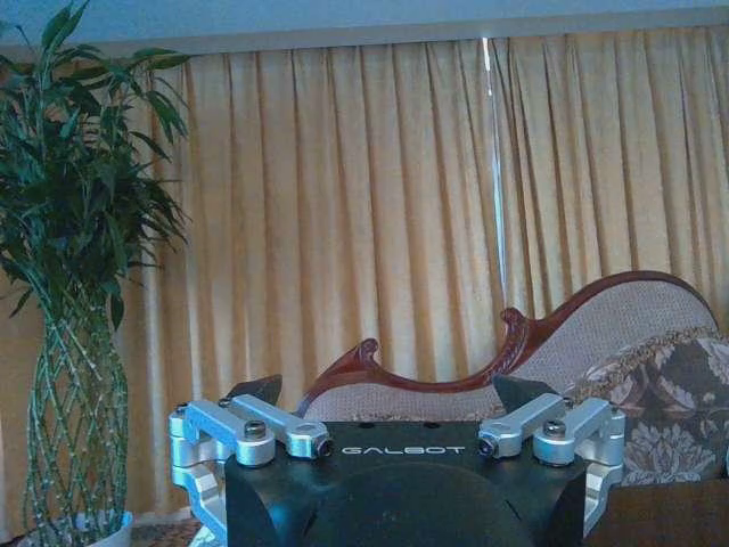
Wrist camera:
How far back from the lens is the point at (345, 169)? 2.26m, roughly.
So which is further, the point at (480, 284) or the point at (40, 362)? The point at (480, 284) is further.
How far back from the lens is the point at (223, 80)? Depth: 2.26m.
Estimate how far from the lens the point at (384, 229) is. 2.24m from the camera.
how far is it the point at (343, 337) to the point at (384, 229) It comes to 0.57m.
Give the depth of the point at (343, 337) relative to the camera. Somewhere near 2.21m.
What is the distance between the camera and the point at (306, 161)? The depth is 2.26m.
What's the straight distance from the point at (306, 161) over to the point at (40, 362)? 1.41m or so.
